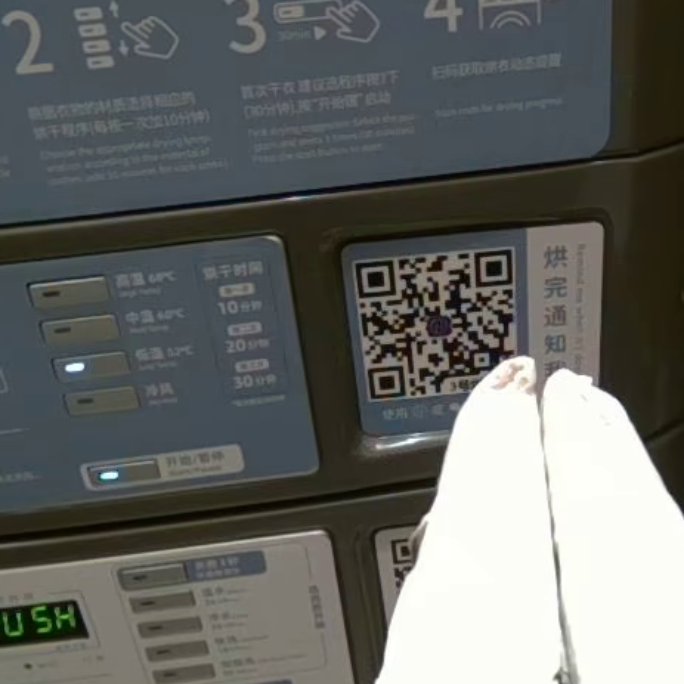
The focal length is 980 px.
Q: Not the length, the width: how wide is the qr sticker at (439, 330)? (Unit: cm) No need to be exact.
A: Somewhere near 6 centimetres.
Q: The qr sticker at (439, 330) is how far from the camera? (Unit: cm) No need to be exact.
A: About 39 centimetres from the camera.
